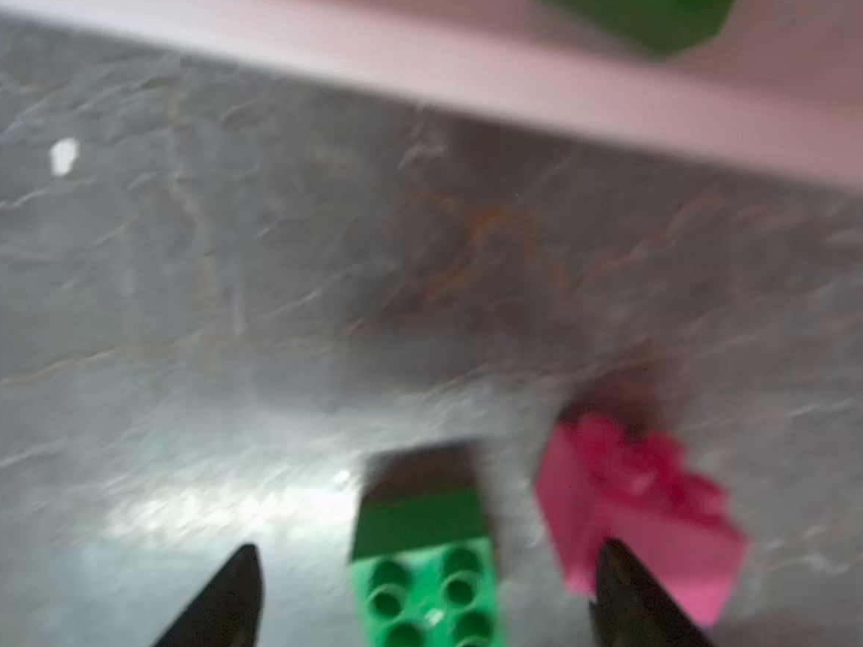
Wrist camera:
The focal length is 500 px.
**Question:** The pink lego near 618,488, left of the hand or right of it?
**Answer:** Going by the photo, right.

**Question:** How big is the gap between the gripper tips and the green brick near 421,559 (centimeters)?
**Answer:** It measures 1.6 centimeters.

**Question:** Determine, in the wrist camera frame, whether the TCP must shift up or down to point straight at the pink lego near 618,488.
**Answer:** I'd say up.

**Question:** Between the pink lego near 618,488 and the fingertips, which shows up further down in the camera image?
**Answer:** In the camera image, the fingertips appear further down.

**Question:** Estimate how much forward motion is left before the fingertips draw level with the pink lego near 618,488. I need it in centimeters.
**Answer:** Around 0.9 centimeters to go.

